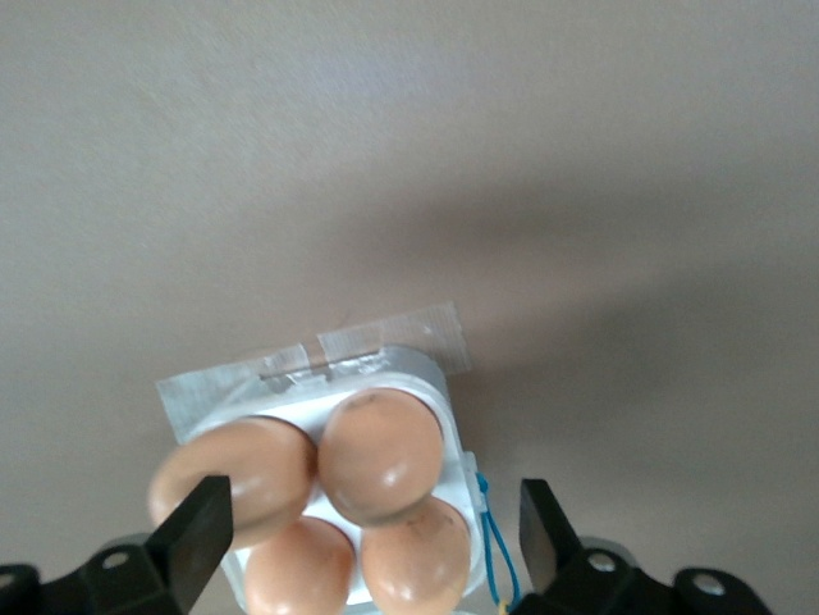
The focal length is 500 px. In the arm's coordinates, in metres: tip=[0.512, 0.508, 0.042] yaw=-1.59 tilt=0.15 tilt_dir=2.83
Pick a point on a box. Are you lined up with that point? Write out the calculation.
Box: at (424, 372)
Going straight down, the gripper lands at: (380, 489)
Offset right in the picture ~ 0.014 m
Offset up in the picture ~ 0.029 m
Picture right, in the arm's axes = (cos(yaw), sin(yaw)) = (cos(-1.59), sin(-1.59)) = (-0.019, -1.000)
Picture up, in the arm's axes = (-sin(yaw), cos(yaw)) = (1.000, -0.019)
Move = offset right * picture right + offset up * picture up = 0.014 * (-0.019, -1.000) + 0.029 * (1.000, -0.019) = (0.029, -0.015) m
Target = tip + move = (0.512, 0.508) + (0.029, -0.015) = (0.541, 0.493) m
Length of the move = sqrt(0.029**2 + (-0.015)**2) = 0.033 m
Lined up (within 0.02 m)? 0.033 >= 0.02, so no
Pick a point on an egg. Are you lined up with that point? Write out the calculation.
Egg: at (237, 479)
Going straight down, the gripper lands at: (380, 489)
Offset right in the picture ~ -0.041 m
Offset up in the picture ~ 0.013 m
Picture right, in the arm's axes = (cos(yaw), sin(yaw)) = (cos(-1.59), sin(-1.59)) = (-0.019, -1.000)
Picture up, in the arm's axes = (-sin(yaw), cos(yaw)) = (1.000, -0.019)
Move = offset right * picture right + offset up * picture up = -0.041 * (-0.019, -1.000) + 0.013 * (1.000, -0.019) = (0.014, 0.041) m
Target = tip + move = (0.512, 0.508) + (0.014, 0.041) = (0.526, 0.549) m
Length of the move = sqrt(0.014**2 + 0.041**2) = 0.043 m
Lined up (within 0.02 m)? 0.043 >= 0.02, so no
